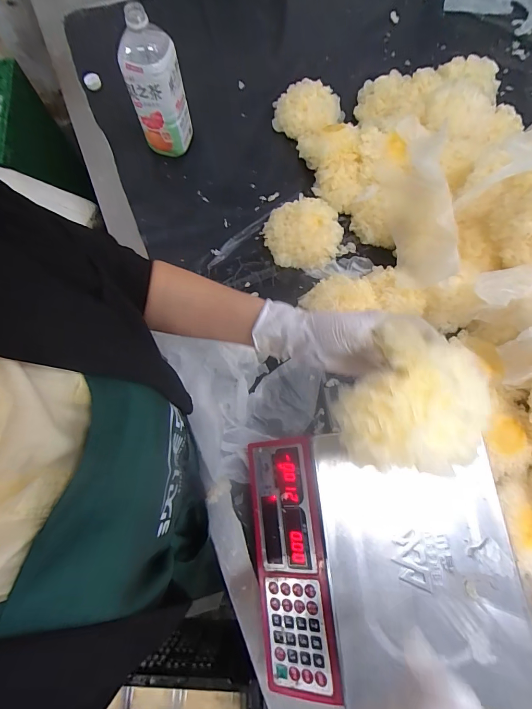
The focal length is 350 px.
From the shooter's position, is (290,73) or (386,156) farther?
(290,73)

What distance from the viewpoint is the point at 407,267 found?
1.856ft

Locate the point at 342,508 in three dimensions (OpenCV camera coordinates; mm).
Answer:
(95, 191, 440)

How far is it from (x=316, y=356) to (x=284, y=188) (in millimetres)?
443

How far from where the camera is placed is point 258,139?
2.448 ft

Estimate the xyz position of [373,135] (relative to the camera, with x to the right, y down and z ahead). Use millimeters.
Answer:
(192, -391, 631)

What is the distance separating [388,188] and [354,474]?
48.3 cm

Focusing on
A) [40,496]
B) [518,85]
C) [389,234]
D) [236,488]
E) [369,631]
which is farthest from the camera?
[518,85]

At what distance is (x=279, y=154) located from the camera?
0.72 metres

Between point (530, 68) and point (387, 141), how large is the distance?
18.25 inches

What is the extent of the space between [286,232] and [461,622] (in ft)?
1.92

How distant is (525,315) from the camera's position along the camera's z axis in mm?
491

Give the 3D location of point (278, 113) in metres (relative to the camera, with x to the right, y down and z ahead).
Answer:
(0.025, -0.488, 0.717)

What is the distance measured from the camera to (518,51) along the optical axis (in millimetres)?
777

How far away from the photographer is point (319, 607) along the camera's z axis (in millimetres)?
428

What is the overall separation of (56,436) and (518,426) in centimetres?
58.1

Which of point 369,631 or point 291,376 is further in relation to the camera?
point 291,376

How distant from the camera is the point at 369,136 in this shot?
0.63 meters

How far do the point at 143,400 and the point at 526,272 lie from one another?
0.52 metres

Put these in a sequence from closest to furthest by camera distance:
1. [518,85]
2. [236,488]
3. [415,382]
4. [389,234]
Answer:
[415,382] → [236,488] → [389,234] → [518,85]

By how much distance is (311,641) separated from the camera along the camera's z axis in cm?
42.5

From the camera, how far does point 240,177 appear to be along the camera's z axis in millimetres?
704
